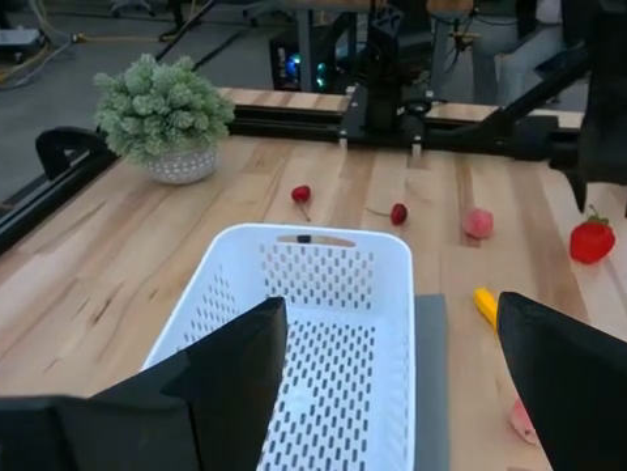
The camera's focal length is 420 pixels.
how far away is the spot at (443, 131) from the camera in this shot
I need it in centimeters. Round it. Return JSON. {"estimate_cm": 61}
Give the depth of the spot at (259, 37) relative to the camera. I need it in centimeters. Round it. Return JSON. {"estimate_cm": 424}
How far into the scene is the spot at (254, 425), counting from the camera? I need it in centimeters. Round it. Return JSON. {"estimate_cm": 8}
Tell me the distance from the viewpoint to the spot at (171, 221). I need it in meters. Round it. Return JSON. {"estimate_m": 0.50}
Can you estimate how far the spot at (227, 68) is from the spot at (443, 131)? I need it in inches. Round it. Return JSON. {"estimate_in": 128}
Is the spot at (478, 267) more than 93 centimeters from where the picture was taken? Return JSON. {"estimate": false}
